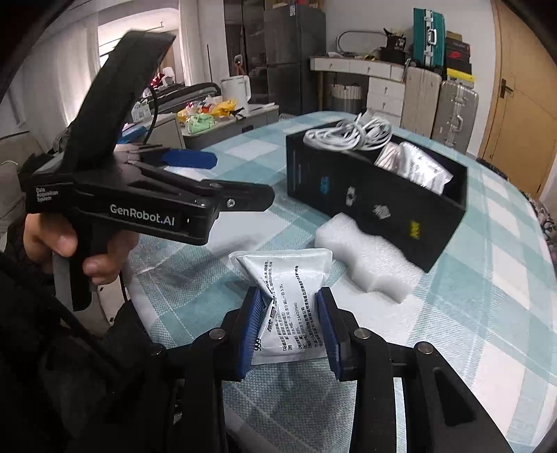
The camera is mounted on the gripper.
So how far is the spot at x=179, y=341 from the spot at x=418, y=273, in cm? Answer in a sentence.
My estimate is 18.6 cm.
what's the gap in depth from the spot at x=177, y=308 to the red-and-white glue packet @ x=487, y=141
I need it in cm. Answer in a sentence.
I don't see a red-and-white glue packet.
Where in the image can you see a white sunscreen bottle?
I don't see any white sunscreen bottle in this image.
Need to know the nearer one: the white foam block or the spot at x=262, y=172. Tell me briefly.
the white foam block
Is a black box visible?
Yes
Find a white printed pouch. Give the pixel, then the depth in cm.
x=285, y=278, 12.7 cm
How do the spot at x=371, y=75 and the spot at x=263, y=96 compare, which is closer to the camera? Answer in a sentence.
The spot at x=371, y=75 is the nearer one.
